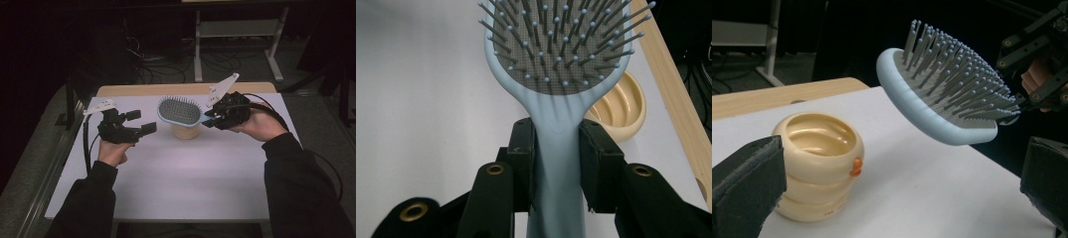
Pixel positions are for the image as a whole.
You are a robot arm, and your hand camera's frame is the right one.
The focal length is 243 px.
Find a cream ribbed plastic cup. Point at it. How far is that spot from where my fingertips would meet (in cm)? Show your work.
Where the fingertips would meet: pixel (902, 144), depth ~ 11.4 cm
Cream ribbed plastic cup: pixel (817, 164), depth ~ 23.3 cm
Ahead = object depth - fingertip depth = 23.3 - 11.4 = 11.9 cm
Right of the fingertips ~ -7.1 cm
Down from the fingertips ~ 2.7 cm
Straight-line distance = sqrt(ahead**2 + right**2 + down**2) = sqrt(11.9**2 + (-7.1)**2 + 2.7**2) = 14.1 cm
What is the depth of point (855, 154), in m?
0.259
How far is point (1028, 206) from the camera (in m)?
0.465
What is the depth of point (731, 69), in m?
1.719
